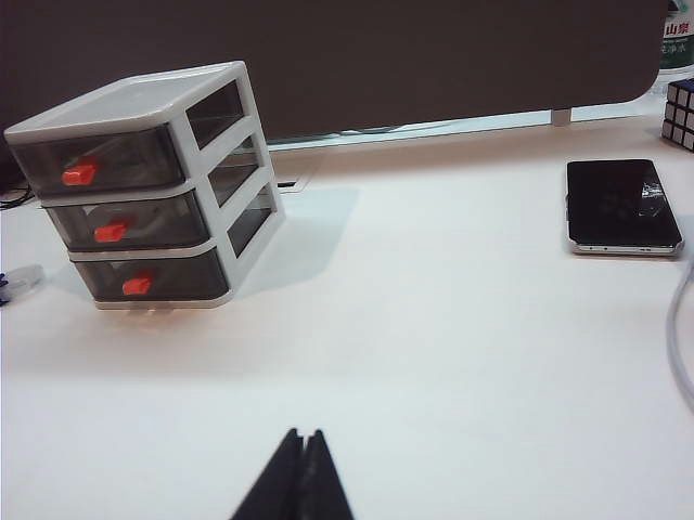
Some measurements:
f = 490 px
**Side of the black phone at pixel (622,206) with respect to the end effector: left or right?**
right

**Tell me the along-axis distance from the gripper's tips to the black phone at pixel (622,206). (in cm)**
31.3cm

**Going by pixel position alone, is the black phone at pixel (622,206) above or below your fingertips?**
above

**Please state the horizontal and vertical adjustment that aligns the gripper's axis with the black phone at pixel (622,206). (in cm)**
22.4cm right, then 9.5cm down

